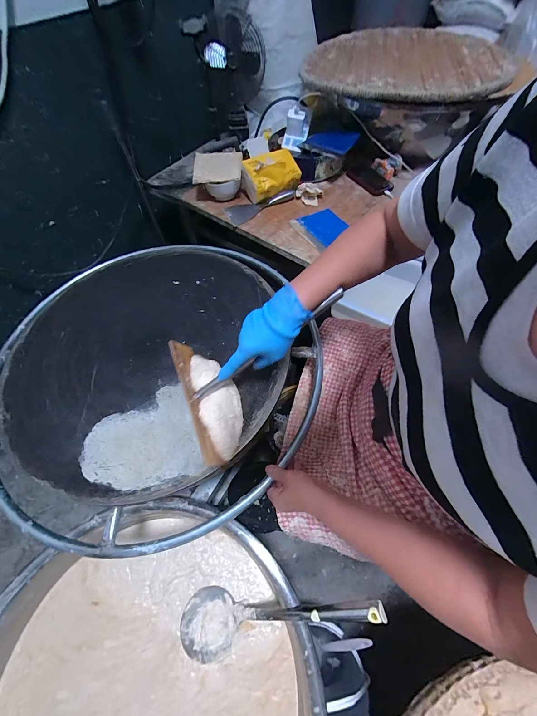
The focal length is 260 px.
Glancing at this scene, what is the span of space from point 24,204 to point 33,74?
31.9cm

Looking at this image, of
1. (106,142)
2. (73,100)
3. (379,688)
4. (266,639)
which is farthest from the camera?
(106,142)

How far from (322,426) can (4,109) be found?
1072 mm

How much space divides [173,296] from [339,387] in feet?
1.467

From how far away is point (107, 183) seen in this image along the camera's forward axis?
936 millimetres

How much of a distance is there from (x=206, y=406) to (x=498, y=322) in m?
0.375

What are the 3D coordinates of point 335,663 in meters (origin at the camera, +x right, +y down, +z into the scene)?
(0.159, 0.719, 0.619)

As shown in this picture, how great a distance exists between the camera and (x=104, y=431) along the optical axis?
1.517 feet

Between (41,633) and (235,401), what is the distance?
0.584 m

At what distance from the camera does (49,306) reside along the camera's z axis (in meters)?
0.618

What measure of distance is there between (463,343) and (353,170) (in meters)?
0.867

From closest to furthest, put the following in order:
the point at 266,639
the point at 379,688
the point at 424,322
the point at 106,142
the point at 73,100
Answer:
1. the point at 424,322
2. the point at 266,639
3. the point at 379,688
4. the point at 73,100
5. the point at 106,142

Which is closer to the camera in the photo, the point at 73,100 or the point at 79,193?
the point at 73,100

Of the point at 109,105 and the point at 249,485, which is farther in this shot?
the point at 109,105

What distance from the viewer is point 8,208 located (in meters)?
0.759

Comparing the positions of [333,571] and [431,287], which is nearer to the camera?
[431,287]

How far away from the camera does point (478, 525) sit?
0.212 m

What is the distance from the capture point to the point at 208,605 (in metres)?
0.526

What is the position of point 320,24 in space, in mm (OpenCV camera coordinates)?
(179, -1150, 907)

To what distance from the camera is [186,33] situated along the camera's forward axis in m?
0.706

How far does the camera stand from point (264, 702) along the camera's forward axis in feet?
1.498

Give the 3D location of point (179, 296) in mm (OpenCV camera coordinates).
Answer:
(-209, -144, 618)

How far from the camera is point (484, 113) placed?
754mm
